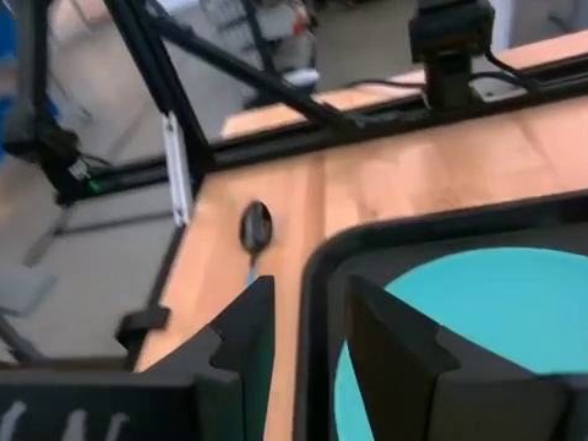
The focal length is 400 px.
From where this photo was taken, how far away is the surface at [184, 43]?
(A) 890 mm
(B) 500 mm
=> (B)
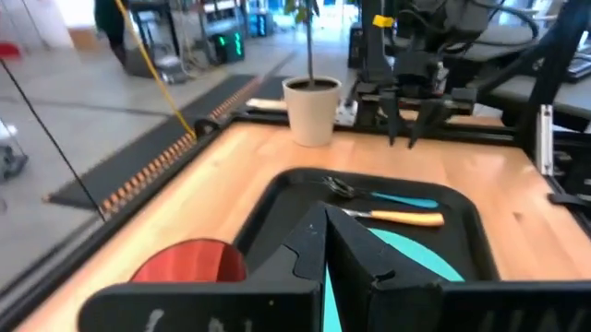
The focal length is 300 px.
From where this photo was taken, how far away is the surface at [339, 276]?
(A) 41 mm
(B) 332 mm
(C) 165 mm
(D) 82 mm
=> (D)
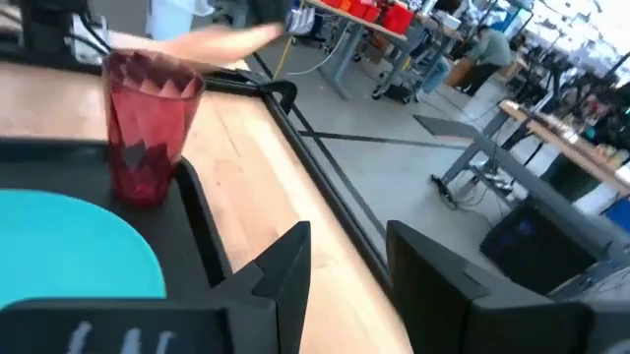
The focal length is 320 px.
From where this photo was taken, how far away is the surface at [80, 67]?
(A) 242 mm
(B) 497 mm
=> (B)
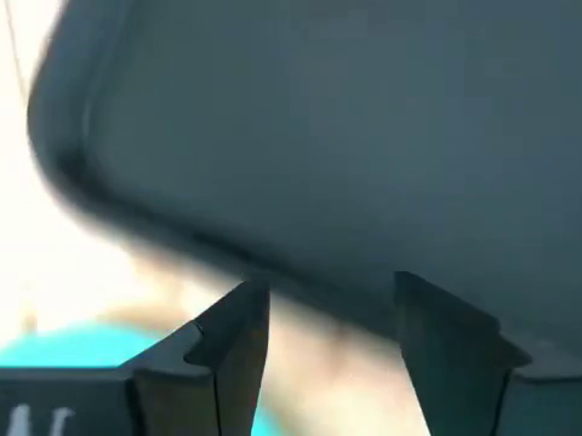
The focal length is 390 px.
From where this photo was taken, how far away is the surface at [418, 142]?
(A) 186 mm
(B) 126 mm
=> (A)
